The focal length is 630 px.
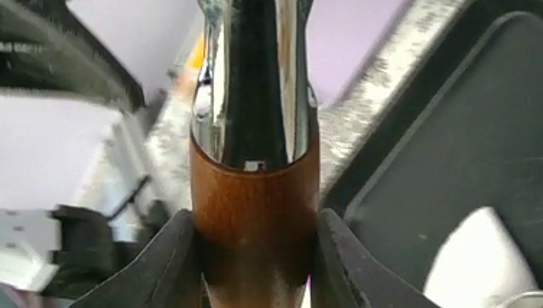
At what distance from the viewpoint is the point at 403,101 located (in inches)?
17.64

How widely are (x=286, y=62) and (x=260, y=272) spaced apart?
0.048 meters

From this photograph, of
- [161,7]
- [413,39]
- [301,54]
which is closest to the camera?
[301,54]

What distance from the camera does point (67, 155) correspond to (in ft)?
3.010

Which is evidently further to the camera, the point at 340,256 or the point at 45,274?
the point at 45,274

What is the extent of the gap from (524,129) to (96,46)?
26.9cm

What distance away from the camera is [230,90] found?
98mm

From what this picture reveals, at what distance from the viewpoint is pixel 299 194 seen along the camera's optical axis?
0.115 meters

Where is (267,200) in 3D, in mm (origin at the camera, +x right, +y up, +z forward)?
(-1, -8, 113)

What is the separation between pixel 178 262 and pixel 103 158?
85.1cm

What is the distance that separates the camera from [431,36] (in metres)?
0.464

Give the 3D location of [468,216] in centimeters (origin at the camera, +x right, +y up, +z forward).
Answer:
(12.6, -4.0, 40.4)

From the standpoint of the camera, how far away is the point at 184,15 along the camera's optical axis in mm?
856

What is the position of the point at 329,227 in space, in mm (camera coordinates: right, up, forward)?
(11, -15, 124)

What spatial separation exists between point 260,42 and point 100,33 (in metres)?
0.779

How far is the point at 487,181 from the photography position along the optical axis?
398 millimetres

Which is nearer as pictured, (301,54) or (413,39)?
(301,54)

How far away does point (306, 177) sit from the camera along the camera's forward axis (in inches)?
4.49

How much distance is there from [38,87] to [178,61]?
1.916ft

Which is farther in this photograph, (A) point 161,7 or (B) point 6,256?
(A) point 161,7

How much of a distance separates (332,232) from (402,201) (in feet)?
1.119

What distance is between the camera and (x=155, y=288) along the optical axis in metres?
0.093

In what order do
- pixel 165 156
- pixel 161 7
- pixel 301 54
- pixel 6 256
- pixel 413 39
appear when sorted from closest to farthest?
pixel 301 54 → pixel 413 39 → pixel 6 256 → pixel 165 156 → pixel 161 7
